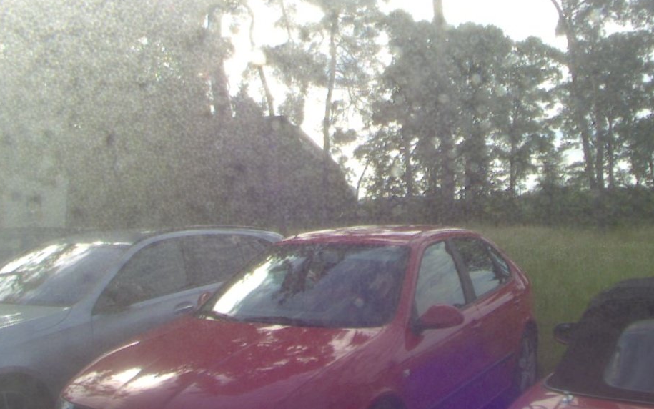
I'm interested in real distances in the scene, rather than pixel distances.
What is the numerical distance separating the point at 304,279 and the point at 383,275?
984mm

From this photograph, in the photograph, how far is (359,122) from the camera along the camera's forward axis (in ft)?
194

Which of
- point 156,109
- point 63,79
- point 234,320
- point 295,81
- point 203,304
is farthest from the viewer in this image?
point 63,79

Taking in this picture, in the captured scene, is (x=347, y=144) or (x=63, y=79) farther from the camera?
(x=347, y=144)

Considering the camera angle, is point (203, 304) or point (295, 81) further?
point (295, 81)

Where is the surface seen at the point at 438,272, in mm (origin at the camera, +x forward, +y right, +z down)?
(4723, 751, 443)

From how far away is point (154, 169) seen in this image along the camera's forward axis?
90.8ft

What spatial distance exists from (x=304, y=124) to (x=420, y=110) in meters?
42.3

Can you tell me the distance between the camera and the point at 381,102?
179 feet

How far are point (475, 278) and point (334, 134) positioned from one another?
53218mm

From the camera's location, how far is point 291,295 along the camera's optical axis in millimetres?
5358

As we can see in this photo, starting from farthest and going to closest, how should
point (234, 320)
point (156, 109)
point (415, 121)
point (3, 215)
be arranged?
point (3, 215), point (415, 121), point (156, 109), point (234, 320)

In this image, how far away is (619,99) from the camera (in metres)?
53.0

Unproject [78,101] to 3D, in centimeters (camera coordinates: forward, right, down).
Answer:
(2642, -928, -370)

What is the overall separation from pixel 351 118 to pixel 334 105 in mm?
2547

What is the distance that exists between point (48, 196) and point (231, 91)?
2209 inches

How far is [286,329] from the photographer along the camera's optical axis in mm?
3738

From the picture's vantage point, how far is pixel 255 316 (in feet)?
14.2

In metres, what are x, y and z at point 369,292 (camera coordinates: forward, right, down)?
(5.99, 0.36, 0.73)

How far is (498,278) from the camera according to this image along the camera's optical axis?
5.29 metres

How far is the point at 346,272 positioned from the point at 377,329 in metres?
1.47

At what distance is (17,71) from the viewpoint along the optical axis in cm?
1129

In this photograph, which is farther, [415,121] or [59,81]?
[415,121]
